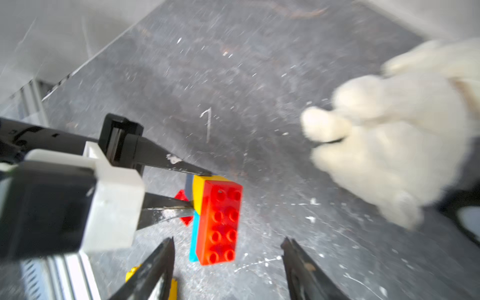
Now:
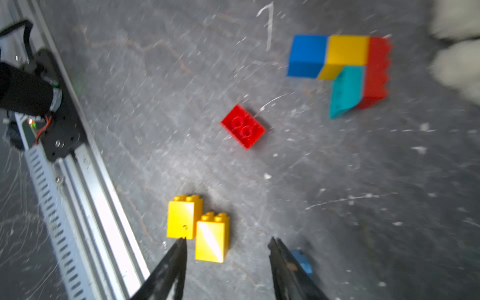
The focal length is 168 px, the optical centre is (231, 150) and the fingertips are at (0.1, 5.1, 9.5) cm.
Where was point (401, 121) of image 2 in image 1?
[297, 196]
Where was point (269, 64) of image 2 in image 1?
[208, 153]
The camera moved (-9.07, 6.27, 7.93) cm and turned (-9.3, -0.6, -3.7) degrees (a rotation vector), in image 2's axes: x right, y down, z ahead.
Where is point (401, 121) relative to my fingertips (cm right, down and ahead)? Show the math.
Match in image 1: (297, 196)
Lens distortion: small
Corrected for the turn = (297, 196) rotated by (9.3, 0.6, 3.7) degrees = (295, 172)
Disparity in x = 295 - 401 = -106 px
Pixels from centre = 295 - 231 = 64 px
Depth = (focal length * move right - pixels from centre * move ahead) / disparity = (168 * (-9.07) - 64 * 7.93) / (-106) = (-1523.76 - 507.52) / (-106) = -2031.28 / (-106) = 19.2 cm
Right of the camera: about 19.5 cm
Down from the camera: about -3.1 cm
Offset = (right, down, depth) - fingertips = (19.5, -3.1, 19.2) - (0.1, 5.1, 9.5) = (19.4, -8.2, 9.7) cm
Between the fingers? no
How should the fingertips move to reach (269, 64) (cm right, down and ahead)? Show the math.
Match in image 1: (208, 153)
Lens distortion: small, but non-square pixels can throw off triangulation
Estimated depth: about 23.0 cm
Right of the camera: about 5.3 cm
Down from the camera: about -11.0 cm
Offset = (right, down, depth) - fingertips = (5.3, -11.0, 23.0) - (0.1, 5.1, 9.5) = (5.2, -16.1, 13.5) cm
Between the fingers? no
